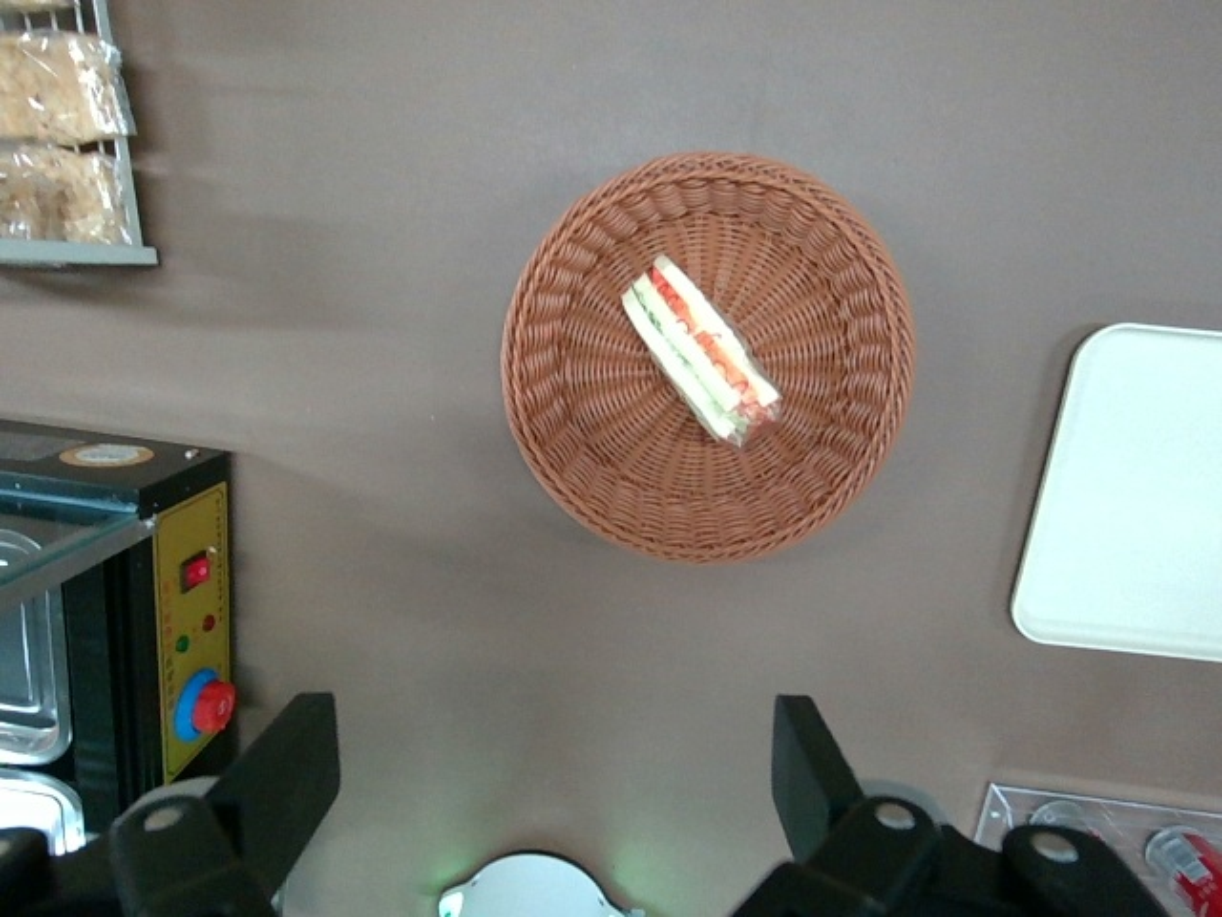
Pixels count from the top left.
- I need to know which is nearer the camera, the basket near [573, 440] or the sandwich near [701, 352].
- The sandwich.
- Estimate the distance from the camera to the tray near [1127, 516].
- 23.3 inches.
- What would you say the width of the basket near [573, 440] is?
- 11.5 inches.
